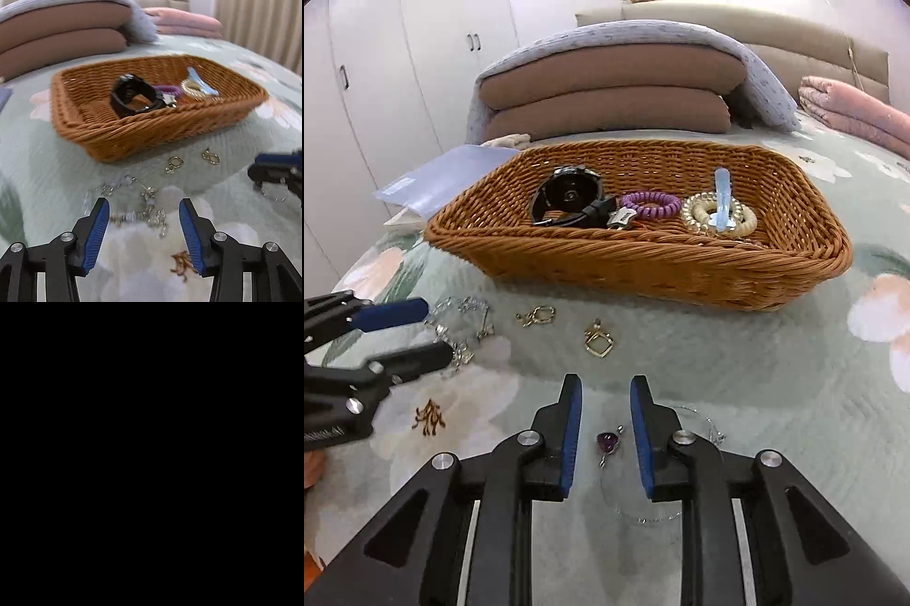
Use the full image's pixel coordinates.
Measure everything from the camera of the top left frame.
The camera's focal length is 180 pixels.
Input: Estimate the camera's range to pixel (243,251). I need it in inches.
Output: 2.6 in.
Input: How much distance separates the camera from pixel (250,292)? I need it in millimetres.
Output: 93 mm.
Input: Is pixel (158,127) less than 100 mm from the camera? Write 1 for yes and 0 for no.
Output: 0
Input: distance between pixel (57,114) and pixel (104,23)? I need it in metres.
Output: 0.573 m.
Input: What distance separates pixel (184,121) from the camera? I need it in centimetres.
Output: 15.0 cm.
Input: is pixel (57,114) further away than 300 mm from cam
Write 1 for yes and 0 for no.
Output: 0
